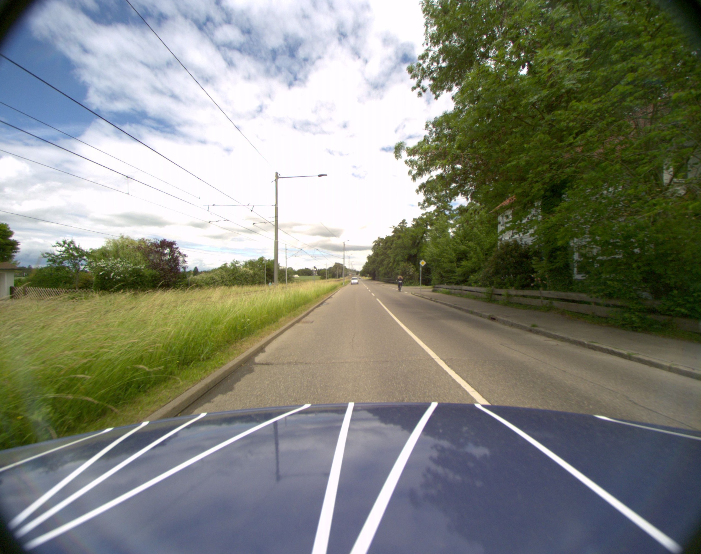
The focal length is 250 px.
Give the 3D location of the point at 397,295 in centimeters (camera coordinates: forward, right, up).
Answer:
(2118, 395, -132)

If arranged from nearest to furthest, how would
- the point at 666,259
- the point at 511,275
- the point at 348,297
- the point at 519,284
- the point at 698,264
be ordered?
the point at 698,264 < the point at 666,259 < the point at 519,284 < the point at 511,275 < the point at 348,297

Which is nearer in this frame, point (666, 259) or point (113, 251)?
point (666, 259)

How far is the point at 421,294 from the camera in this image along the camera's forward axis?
2052 cm

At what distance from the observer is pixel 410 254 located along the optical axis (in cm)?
5055

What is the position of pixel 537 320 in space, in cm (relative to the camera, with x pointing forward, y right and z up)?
(829, 625, -139)

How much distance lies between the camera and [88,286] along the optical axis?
2573 centimetres

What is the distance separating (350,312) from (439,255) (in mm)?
15230

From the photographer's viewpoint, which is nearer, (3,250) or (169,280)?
(3,250)

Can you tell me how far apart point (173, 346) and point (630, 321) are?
10.5 meters

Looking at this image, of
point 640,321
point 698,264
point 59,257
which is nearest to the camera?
point 698,264

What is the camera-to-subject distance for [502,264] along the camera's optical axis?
48.0 feet

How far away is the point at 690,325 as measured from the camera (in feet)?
18.1

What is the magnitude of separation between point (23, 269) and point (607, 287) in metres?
38.2

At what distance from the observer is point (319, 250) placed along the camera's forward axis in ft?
163

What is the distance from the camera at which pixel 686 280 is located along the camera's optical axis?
5318 millimetres

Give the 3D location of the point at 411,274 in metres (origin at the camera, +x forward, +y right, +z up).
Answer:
(42.91, 10.35, 0.82)

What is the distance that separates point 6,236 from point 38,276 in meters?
15.5

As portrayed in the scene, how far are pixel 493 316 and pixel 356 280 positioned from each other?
47.4 meters

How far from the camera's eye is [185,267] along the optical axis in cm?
2938

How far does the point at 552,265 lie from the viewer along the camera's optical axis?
9.06 meters

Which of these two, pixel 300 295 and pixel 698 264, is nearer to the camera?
pixel 698 264

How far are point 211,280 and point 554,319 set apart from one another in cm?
3819
